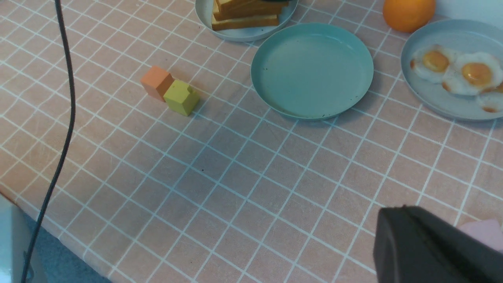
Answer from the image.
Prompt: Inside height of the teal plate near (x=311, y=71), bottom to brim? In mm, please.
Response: 14

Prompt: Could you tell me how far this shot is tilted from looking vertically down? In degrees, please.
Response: 30

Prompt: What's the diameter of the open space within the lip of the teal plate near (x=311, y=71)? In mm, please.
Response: 172

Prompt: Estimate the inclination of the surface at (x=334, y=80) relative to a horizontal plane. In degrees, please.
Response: 1

